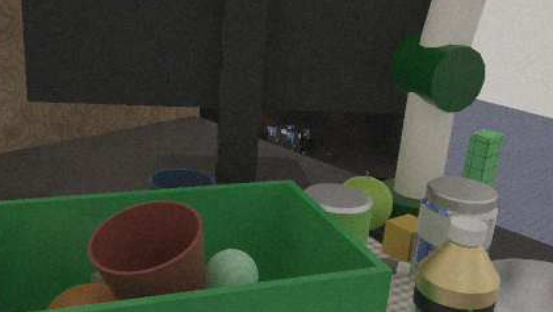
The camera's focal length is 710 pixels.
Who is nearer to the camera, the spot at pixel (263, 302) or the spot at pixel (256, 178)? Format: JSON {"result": "spot at pixel (263, 302)"}
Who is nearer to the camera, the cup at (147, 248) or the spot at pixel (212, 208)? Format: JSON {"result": "cup at (147, 248)"}
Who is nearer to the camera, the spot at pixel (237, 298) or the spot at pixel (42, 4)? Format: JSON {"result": "spot at pixel (237, 298)"}
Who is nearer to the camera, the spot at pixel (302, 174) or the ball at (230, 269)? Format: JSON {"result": "ball at (230, 269)"}
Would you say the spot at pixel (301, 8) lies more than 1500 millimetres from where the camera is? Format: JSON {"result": false}
